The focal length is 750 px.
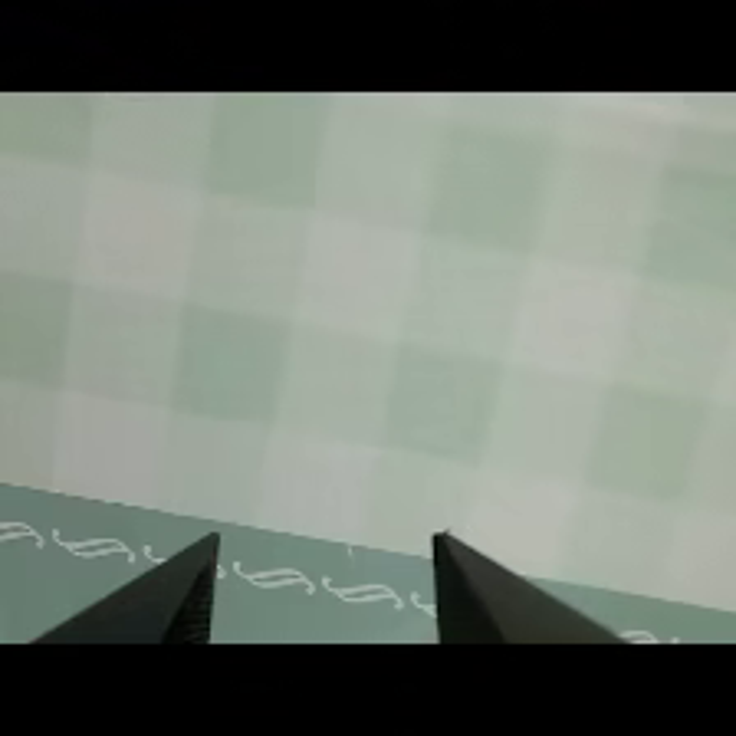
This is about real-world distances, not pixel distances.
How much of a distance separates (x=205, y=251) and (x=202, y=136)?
0.04m

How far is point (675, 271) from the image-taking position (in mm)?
282

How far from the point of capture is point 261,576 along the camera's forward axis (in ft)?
0.99

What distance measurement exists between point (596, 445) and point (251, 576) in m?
0.15

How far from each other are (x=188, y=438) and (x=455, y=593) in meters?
0.15

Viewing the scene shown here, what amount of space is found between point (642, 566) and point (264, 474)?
0.509 feet

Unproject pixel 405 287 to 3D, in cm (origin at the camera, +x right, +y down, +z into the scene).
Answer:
(3.3, -4.6, 28.4)

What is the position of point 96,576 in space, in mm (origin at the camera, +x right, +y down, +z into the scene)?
(-89, 67, 301)

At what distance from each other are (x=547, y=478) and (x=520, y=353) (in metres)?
0.05

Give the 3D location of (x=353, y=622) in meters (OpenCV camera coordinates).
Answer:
(0.014, 0.086, 0.305)

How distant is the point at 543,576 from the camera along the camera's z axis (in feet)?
0.99

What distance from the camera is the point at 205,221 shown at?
27.9 cm

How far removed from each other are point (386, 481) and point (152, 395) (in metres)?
0.10

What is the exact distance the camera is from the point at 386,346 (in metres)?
0.29

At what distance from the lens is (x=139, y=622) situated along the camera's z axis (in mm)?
139

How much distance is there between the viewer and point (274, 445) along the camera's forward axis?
0.29 meters

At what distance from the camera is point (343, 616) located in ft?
1.00

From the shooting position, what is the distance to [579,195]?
278mm
